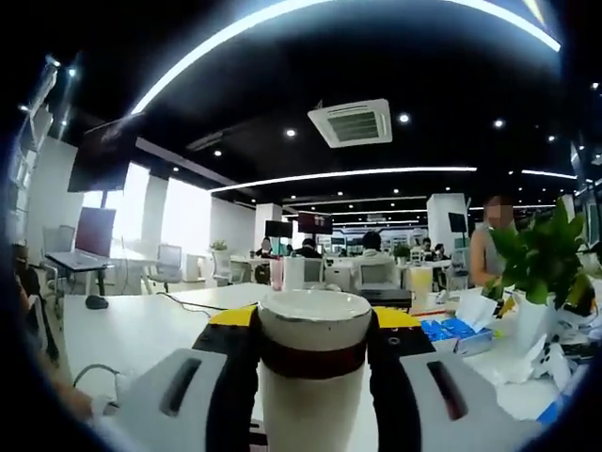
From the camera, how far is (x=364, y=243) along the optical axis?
7.520 feet

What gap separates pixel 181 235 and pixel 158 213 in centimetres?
88.4

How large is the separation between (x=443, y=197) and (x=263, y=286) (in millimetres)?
5631

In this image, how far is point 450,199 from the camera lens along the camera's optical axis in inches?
187.10

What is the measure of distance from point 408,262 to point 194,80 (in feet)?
13.011

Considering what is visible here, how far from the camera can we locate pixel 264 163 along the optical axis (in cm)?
434.7

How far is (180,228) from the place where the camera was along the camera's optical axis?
429.7 cm

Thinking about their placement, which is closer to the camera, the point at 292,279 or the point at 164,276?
the point at 292,279

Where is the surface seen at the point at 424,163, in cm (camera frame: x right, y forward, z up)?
(253.4, 380.9, 126.2)

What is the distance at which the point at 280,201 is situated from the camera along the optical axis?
638.8cm

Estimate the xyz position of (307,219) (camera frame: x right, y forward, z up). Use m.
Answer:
(-0.072, 3.353, -0.001)

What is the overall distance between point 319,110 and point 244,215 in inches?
193.14

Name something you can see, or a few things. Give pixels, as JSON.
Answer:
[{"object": "cup lid", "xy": [314, 318]}, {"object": "water cup", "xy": [312, 400]}]

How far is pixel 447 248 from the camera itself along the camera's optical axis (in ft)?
14.599

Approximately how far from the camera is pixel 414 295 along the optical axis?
0.635 metres

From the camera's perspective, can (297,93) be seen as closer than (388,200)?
Yes

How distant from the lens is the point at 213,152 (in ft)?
12.272
